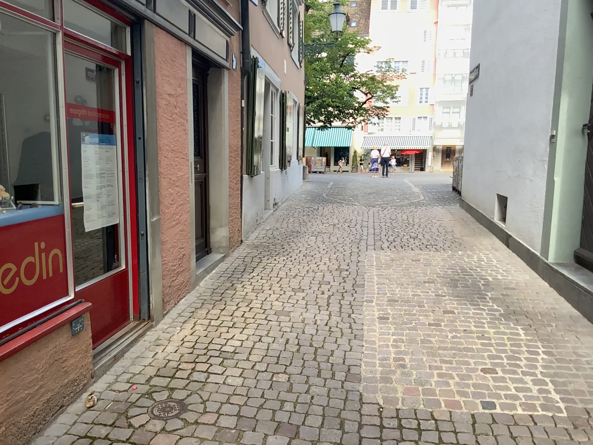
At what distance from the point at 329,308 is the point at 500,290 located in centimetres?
166

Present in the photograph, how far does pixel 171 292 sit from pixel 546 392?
2671 millimetres

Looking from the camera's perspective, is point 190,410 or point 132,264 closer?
point 190,410

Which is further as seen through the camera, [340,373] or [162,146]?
[162,146]

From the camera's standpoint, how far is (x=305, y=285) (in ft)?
15.1

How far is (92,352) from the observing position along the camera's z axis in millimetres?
2814

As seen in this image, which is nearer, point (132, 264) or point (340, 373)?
point (340, 373)

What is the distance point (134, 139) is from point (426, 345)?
243 cm

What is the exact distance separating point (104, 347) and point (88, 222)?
811mm

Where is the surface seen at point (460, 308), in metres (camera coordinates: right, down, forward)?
(1.38, 0.69, 4.00)

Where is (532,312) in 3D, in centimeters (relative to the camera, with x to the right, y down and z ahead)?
(191, 71, 389)

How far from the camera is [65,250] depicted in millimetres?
2678

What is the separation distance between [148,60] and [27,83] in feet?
2.86

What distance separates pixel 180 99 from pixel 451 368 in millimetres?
2781

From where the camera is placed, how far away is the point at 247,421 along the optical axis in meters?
2.43

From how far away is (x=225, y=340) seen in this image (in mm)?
3367

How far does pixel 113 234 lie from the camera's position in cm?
349

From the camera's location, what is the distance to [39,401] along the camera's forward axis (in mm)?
2289

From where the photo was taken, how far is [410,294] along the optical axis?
435cm

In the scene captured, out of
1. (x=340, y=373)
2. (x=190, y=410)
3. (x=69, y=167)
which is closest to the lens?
(x=190, y=410)

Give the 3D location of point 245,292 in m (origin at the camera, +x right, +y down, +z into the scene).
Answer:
(-0.41, 0.61, 4.35)

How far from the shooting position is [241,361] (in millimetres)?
3072

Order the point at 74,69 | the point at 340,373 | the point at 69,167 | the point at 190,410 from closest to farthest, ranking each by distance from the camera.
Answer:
the point at 190,410 → the point at 69,167 → the point at 340,373 → the point at 74,69
